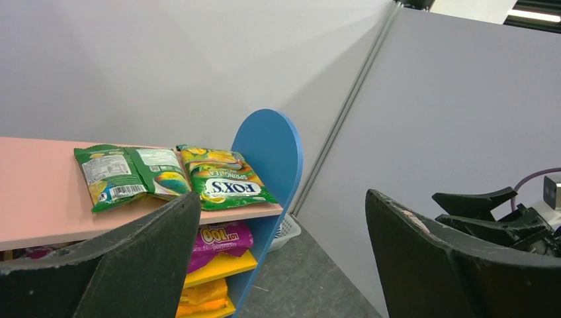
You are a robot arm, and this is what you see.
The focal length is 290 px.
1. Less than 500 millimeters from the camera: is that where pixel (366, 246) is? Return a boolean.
false
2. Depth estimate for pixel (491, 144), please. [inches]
Pixel (491, 144) sits about 30.3 inches away.
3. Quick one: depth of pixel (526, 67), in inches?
28.5 inches.
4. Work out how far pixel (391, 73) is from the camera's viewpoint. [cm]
101.6 centimeters from the camera.
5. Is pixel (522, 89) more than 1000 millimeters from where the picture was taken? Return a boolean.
false
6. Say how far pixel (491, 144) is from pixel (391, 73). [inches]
They're about 16.0 inches apart.
